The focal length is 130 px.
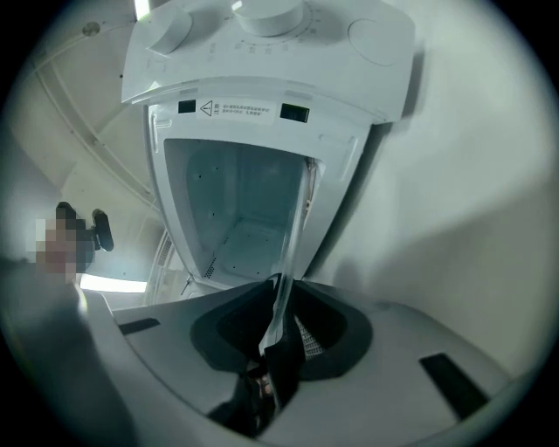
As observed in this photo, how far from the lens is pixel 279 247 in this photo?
0.40 metres

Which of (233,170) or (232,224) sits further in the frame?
(232,224)

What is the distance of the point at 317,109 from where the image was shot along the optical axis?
3.24 inches

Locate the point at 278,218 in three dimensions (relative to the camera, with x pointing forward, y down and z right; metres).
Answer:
(0.448, -0.005, -0.017)

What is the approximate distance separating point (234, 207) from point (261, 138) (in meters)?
0.34

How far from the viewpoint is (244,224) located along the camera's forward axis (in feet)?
1.46

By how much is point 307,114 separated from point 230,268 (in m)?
0.33

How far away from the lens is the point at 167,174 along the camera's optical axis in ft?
0.41

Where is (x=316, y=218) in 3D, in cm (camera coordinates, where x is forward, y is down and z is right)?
(14.2, -0.1, 3.7)

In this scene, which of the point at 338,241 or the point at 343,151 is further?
the point at 338,241

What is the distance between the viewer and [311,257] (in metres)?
0.18

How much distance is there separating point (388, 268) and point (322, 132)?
113 millimetres

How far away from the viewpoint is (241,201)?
0.42m

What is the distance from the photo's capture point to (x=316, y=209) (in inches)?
5.36

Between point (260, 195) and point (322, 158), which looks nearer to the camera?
point (322, 158)

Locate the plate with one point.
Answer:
[296, 228]

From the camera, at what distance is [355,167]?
0.11m

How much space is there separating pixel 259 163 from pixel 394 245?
13.81 inches
